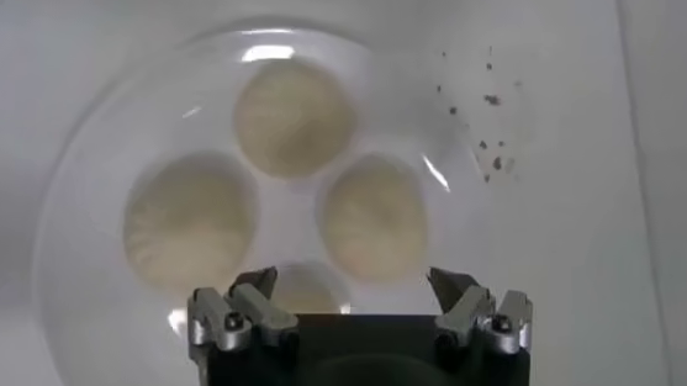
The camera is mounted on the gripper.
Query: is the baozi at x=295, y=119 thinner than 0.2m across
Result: Yes
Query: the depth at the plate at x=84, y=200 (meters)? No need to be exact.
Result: 0.27
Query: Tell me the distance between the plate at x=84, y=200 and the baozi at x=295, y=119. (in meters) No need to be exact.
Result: 0.15
